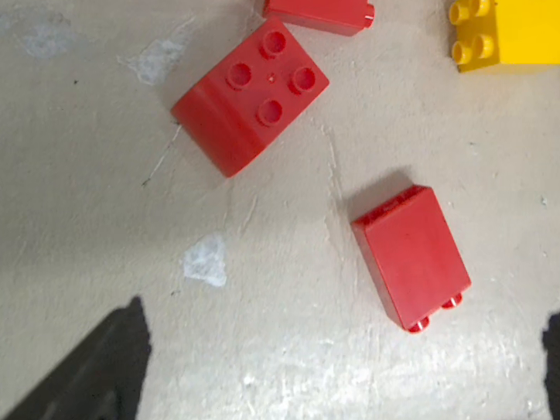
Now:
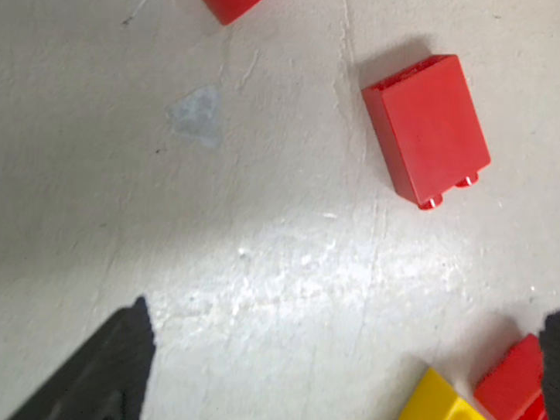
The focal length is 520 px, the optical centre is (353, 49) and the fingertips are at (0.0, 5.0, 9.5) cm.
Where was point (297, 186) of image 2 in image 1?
[295, 315]
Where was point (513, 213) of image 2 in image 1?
[503, 328]
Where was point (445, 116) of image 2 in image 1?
[424, 245]
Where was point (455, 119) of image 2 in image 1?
[433, 247]
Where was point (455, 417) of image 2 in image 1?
out of view
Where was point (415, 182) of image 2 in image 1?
[401, 307]
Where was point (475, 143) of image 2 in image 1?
[454, 267]
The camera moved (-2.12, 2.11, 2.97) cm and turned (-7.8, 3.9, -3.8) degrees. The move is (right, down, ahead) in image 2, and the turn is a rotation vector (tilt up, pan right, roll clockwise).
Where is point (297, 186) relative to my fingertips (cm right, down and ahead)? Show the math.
Same point in image 1: (295, 315)
Lens distortion: small
Without the rotation = (295, 315) rotated by (7.8, -3.9, 3.8) degrees = (249, 228)
Parallax in x = 249 - 297 = -48 px
Pixels from centre = 249 - 353 = -104 px
Depth = (focal length × move right - pixels from centre × move ahead) / parallax = (520 × (-2.12) - (-104) × 2.97) / (-48) = (-1102.4 - (-308.88)) / (-48) = -793.52 / (-48) = 16.5 cm
Right of the camera ≈ -1.8 cm
Down from the camera ≈ 4.1 cm
Offset = (right, down, depth) - fingertips = (-1.8, 4.1, 16.5) - (0.0, 5.0, 9.5) = (-1.8, -0.9, 7.0) cm
If I closed now, would that point be between the fingertips? no
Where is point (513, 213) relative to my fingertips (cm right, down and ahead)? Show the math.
Same point in image 1: (503, 328)
Lens distortion: small
Without the rotation = (503, 328) rotated by (7.8, -3.9, 3.8) degrees = (442, 246)
Parallax in x = 442 - 513 = -71 px
Pixels from centre = 442 - 353 = 89 px
Depth = (focal length × move right - pixels from centre × move ahead) / parallax = (520 × (-2.12) - 89 × 2.97) / (-71) = (-1102.4 - 264.33) / (-71) = -1366.73 / (-71) = 19.2 cm
Right of the camera ≈ 5.9 cm
Down from the camera ≈ 5.7 cm
Offset = (right, down, depth) - fingertips = (5.9, 5.7, 19.2) - (0.0, 5.0, 9.5) = (5.9, 0.7, 9.7) cm
If I closed now, would that point be between the fingertips? no
